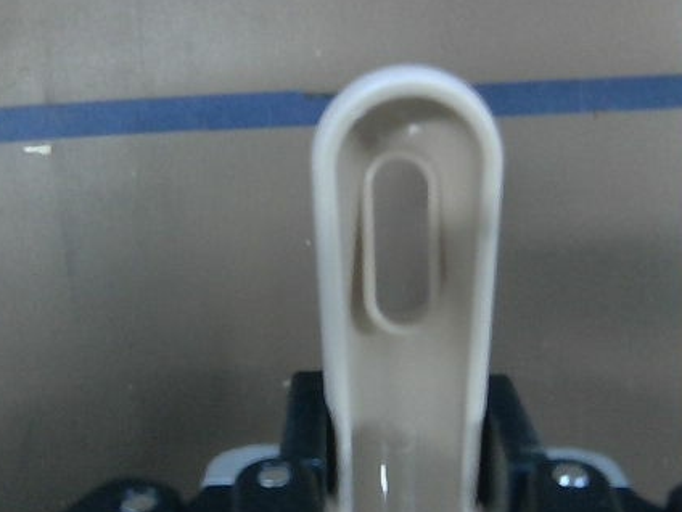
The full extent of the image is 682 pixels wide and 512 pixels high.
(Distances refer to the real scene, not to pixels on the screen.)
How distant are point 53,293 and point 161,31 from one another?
83 millimetres

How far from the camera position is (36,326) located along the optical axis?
0.723ft

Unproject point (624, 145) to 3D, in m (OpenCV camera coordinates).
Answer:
(0.082, -0.032, 0.215)

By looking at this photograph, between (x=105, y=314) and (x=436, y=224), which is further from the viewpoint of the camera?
(x=105, y=314)

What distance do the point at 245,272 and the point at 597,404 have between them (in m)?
0.112

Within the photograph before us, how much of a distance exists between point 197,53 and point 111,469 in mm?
126

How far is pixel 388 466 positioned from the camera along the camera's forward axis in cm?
16.6

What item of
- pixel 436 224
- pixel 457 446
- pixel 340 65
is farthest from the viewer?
pixel 340 65

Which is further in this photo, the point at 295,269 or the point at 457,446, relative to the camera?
the point at 295,269

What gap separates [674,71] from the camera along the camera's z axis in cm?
21.2

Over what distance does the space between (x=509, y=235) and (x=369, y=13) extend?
0.248 feet

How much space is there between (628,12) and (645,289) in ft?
0.263

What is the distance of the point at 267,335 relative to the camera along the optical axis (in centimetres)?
22.1

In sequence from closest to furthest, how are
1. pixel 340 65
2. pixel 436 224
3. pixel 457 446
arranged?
pixel 457 446
pixel 436 224
pixel 340 65

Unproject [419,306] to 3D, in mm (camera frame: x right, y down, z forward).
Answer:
(23, 15, 218)

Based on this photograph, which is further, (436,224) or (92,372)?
(92,372)

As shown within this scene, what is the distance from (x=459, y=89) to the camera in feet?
0.496

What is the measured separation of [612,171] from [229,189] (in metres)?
0.111

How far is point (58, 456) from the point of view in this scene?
0.737 feet

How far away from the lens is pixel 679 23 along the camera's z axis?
211 millimetres

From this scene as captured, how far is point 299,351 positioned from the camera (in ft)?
0.727

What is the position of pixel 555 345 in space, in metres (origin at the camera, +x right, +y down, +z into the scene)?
(0.064, 0.026, 0.221)

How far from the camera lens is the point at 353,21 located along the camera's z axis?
8.31 inches
